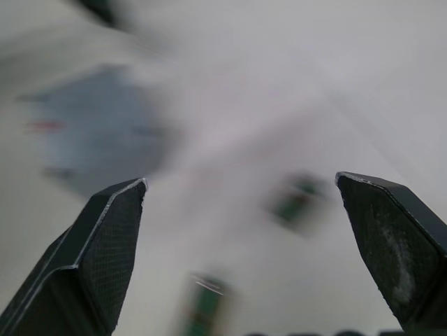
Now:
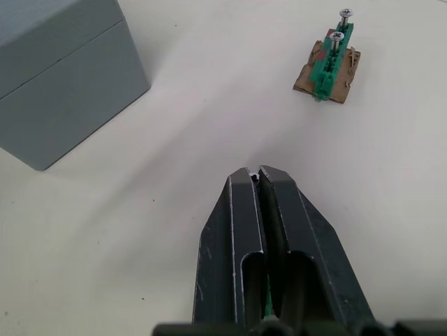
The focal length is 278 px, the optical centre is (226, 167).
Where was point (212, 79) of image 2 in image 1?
[249, 190]
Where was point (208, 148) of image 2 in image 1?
[229, 242]
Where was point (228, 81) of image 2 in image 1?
[259, 196]
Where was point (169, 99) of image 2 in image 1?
[217, 195]
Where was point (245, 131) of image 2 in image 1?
[255, 239]
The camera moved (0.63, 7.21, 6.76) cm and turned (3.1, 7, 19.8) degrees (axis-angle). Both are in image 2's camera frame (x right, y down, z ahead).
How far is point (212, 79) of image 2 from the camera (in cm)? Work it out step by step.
In image 1: (249, 190)
Lens distortion: small
Without the rotation = (249, 190) rotated by (-3.1, -7, -19.8) degrees = (225, 201)
Parallax in y = 201 − 79 = 122 px
Pixels from centre = 201 − 167 = 34 px
Depth = (focal length × move down − pixels from centre × move ahead) ÷ parallax = (278 × 7.21 − 34 × 6.76) ÷ 122 = (2004.38 − 229.84) ÷ 122 = 1774.54 ÷ 122 = 14.5 cm
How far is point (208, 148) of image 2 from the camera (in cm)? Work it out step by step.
In image 1: (229, 242)
Lens distortion: small
Without the rotation = (229, 242) rotated by (-3.1, -7, -19.8) degrees = (224, 258)
Parallax in y = 258 − 148 = 110 px
Pixels from centre = 258 − 167 = 91 px
Depth = (focal length × move down − pixels from centre × move ahead) ÷ parallax = (278 × 7.21 − 91 × 6.76) ÷ 110 = (2004.38 − 615.16) ÷ 110 = 1389.22 ÷ 110 = 12.6 cm
